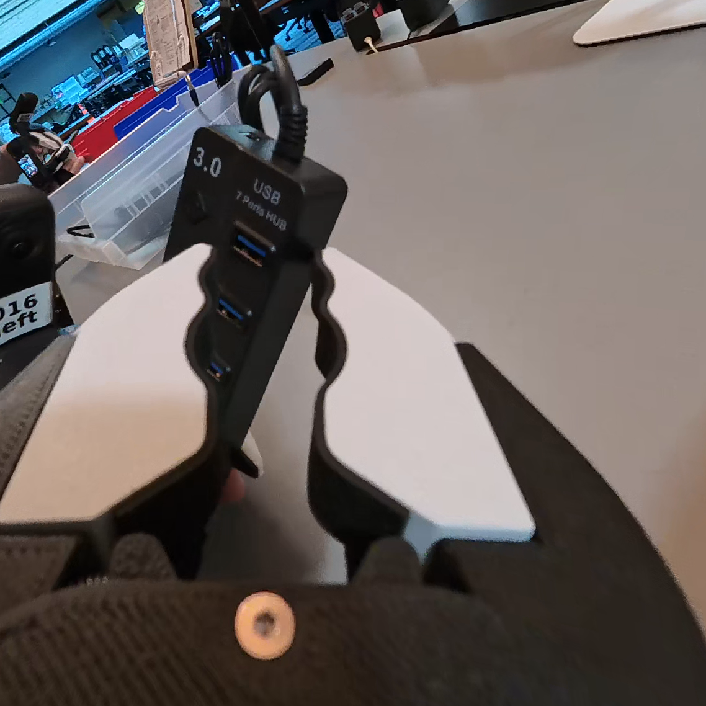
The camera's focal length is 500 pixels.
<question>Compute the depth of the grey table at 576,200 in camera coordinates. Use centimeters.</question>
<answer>29.7 centimeters.</answer>
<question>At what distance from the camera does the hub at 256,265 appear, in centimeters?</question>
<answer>13.4 centimeters.</answer>
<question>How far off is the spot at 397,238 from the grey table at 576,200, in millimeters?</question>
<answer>108 millimeters.</answer>
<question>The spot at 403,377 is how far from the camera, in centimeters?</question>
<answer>9.1 centimeters.</answer>
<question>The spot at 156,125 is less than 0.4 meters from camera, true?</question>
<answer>No.</answer>
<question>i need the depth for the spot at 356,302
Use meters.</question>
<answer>0.107 meters.</answer>
